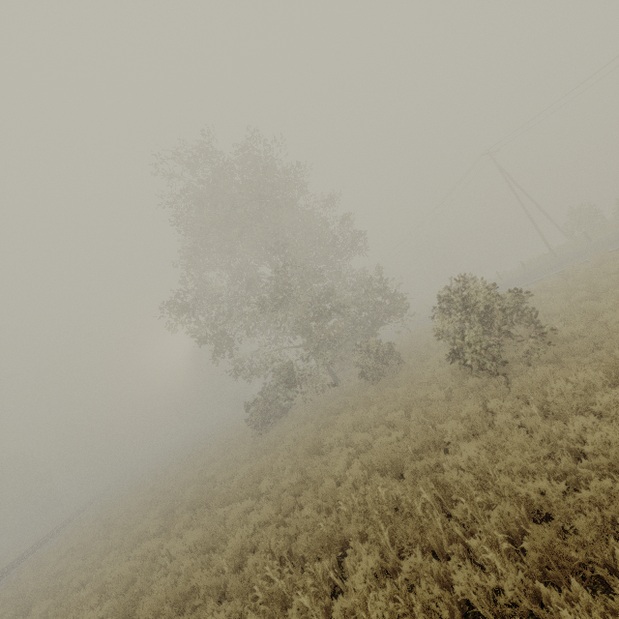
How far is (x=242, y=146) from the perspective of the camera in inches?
803

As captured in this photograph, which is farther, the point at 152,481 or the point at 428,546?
the point at 152,481

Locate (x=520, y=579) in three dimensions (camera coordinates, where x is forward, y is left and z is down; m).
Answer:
(3.67, -2.50, 3.20)

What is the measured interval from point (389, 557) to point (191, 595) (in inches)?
191

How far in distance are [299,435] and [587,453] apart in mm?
11264

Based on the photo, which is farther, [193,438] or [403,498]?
[193,438]

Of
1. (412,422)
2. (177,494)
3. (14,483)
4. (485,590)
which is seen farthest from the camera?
(14,483)

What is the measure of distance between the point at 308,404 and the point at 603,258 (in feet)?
61.0

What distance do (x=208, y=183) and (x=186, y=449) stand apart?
3434cm

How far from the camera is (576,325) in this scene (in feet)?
29.3

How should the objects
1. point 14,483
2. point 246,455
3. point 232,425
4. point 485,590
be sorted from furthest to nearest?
point 14,483 > point 232,425 > point 246,455 > point 485,590

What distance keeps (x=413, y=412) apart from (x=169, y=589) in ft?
25.7

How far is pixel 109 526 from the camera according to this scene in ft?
63.3

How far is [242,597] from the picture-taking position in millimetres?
6043

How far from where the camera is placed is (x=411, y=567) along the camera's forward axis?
445 cm

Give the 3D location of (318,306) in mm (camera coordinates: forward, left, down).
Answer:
(16844, -500, -184)

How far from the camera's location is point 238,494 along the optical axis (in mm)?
11914

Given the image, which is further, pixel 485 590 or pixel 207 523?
pixel 207 523

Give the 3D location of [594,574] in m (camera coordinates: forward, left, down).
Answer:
(3.33, -3.06, 2.85)

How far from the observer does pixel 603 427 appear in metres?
4.54

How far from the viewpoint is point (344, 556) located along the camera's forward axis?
6.05m
